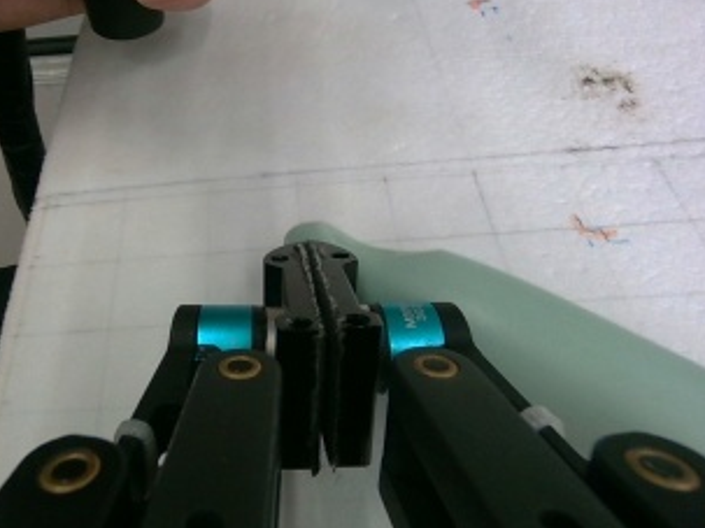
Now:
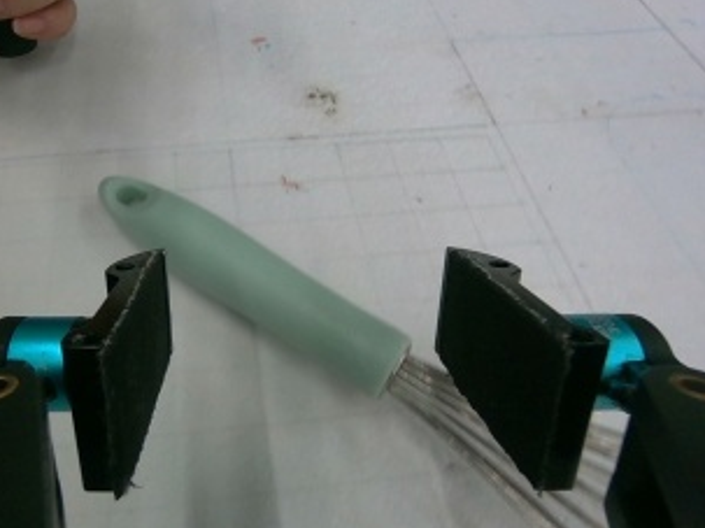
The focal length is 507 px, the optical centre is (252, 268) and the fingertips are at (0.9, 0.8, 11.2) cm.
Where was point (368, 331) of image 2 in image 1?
out of view
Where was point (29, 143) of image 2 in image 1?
[156, 163]
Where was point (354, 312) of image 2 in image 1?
out of view
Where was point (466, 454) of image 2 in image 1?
out of view
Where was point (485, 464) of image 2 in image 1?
out of view
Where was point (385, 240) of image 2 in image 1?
out of view
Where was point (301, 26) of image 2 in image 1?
out of view
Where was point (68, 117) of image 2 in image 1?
[209, 125]
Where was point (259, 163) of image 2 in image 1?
[528, 194]
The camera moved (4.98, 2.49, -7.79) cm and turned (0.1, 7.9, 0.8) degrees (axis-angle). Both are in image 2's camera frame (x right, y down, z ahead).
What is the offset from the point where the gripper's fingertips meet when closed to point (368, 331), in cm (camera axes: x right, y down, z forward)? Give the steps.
Match in image 1: out of view, so can't triangulate
Depth ≈ 15.6 cm
Right of the camera = (x - centre x) × depth / focal length = (368 - 252) × 15.6 / 507 = 3.6 cm
Down from the camera = (y - centre y) × depth / focal length = (331 - 268) × 15.6 / 507 = 1.9 cm
From the fingertips = (right, down, depth) - fingertips = (3.6, 1.9, 15.6) - (0.9, 0.8, 11.2) = (2.7, 1.1, 4.4) cm
If I closed now, would that point be between the fingertips? no
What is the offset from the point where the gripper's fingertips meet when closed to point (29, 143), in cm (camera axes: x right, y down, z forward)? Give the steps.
Match in image 1: (156, 163)
Lens distortion: small
Without the rotation = (156, 163) rotated by (-0.1, -7.9, -0.8) degrees = (80, 162)
Parallax in x = 80 - 29 = 51 px
Pixels from centre = 80 - 252 = -172 px
Depth = (focal length × move right - pixels from centre × move ahead) / parallax = (507 × 4.98 - (-172) × (-7.79)) / 51 = (2524.86 - 1339.88) / 51 = 1184.98 / 51 = 23.2 cm
Right of the camera = (x - centre x) × depth / focal length = (29 - 252) × 23.2 / 507 = -10.2 cm
Down from the camera = (y - centre y) × depth / focal length = (143 - 268) × 23.2 / 507 = -5.7 cm
From the fingertips = (right, down, depth) - fingertips = (-10.2, -5.7, 23.2) - (0.9, 0.8, 11.2) = (-11.1, -6.5, 12.0) cm
If I closed now, would that point be between the fingertips? no
